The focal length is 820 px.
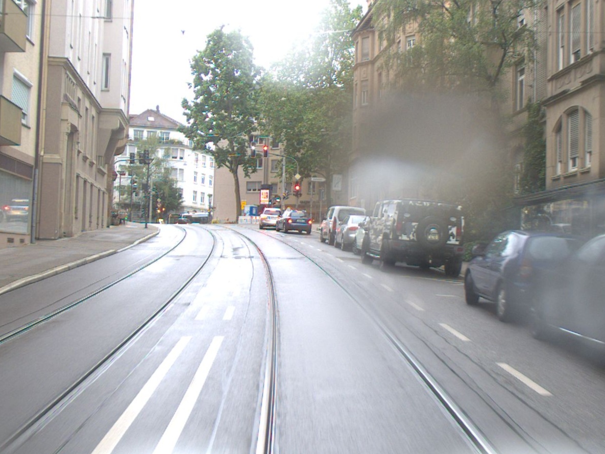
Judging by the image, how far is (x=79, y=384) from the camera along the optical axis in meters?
7.28

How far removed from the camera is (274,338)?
9.65 metres

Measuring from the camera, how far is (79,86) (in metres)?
35.1

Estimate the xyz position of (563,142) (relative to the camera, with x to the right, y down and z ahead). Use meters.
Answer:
(8.65, -2.66, 26.93)

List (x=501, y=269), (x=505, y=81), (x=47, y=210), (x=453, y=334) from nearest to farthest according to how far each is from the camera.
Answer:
(x=453, y=334) < (x=501, y=269) < (x=47, y=210) < (x=505, y=81)

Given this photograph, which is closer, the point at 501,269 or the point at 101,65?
the point at 501,269

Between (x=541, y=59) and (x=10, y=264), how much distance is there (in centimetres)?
2188

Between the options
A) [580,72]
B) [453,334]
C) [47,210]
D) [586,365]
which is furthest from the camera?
[47,210]

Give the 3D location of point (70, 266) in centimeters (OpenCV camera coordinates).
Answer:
(-546, 88, 1967)

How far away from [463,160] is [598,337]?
19.8 metres

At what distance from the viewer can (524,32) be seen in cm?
3447

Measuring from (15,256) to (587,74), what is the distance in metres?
17.5

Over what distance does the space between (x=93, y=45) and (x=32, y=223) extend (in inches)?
537

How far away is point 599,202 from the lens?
2373cm

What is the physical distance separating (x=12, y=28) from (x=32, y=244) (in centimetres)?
705

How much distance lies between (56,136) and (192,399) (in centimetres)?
2634

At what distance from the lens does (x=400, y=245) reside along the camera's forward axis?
21.5 metres

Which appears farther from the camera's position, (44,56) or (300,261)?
(44,56)

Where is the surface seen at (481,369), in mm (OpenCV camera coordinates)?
(1785, 1354, 8170)

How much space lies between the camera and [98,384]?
7.21m

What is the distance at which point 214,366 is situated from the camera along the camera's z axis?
26.3ft

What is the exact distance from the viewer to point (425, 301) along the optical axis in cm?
1421
